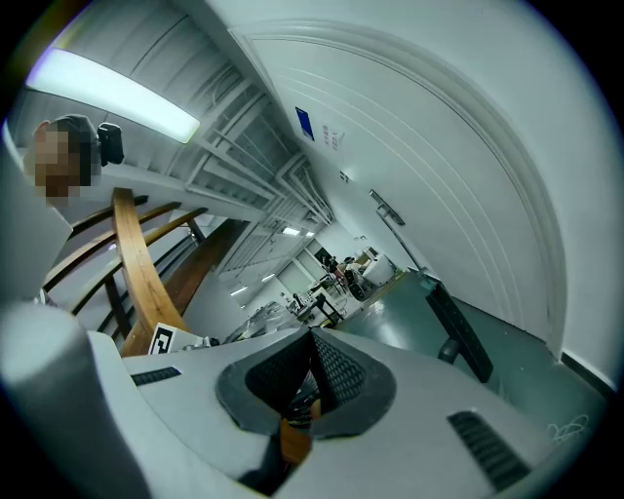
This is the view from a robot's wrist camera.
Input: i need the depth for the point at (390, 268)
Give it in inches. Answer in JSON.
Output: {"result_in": 113.1}
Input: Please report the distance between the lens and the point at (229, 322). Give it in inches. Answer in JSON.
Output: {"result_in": 87.5}
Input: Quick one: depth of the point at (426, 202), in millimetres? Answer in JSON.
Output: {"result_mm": 576}
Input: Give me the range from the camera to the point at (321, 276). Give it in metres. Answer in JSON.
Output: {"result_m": 4.774}
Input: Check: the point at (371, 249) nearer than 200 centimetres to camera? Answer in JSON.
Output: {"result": false}
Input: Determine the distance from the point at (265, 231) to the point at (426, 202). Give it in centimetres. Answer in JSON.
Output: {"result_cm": 310.0}
